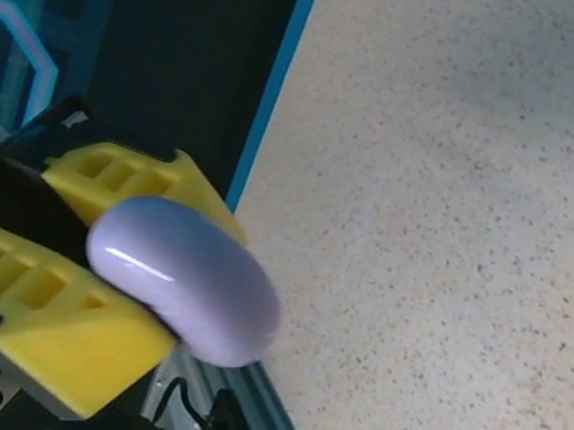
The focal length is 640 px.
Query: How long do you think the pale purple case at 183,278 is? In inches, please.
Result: Estimated 1.8 inches.
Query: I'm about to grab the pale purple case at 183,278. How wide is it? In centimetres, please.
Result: I'd say 2.3 centimetres.
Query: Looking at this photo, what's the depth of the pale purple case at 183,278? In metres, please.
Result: 0.134 metres.
